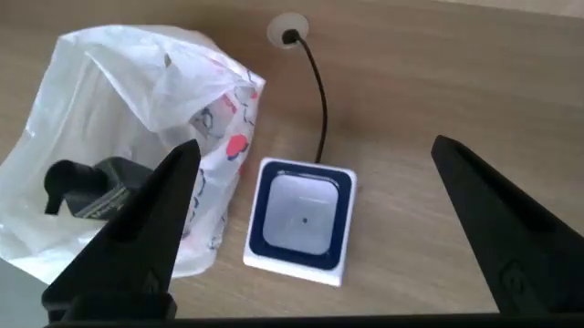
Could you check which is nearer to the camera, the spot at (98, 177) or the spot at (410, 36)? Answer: the spot at (98, 177)
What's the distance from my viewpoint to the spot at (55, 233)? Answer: 308 mm
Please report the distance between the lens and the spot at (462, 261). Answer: 291 mm
